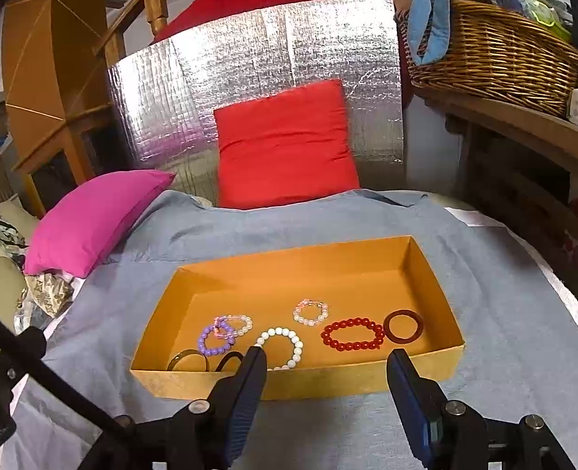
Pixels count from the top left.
(1) Please tell me the depth of the spot at pixel (352, 133) as seen from the camera. In millimetres, please. Answer in JSON.
Solution: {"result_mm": 885}
(2) Please tell me the depth of the spot at pixel (137, 226) as seen from the camera. In millimetres, please. Answer in JSON.
Solution: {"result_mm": 616}
(3) Please tell me the depth of the spot at pixel (503, 302) as seen from the camera. In millimetres, please. Answer in JSON.
Solution: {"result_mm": 299}
(4) Please tell me the depth of the spot at pixel (172, 387) as seen from the camera. In millimetres, please. Answer in JSON.
Solution: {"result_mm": 266}
(5) Please tell me the depth of the spot at pixel (137, 295) as seen from the camera. In millimetres, please. Answer in JSON.
Solution: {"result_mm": 491}
(6) Please tell me the depth of the spot at pixel (180, 136) as seen from the camera. In millimetres, please. Answer in JSON.
Solution: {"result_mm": 925}
(7) How far is the spot at pixel (253, 321) from where the picture was taken (millimetres)? Answer in JSON.
Solution: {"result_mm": 372}
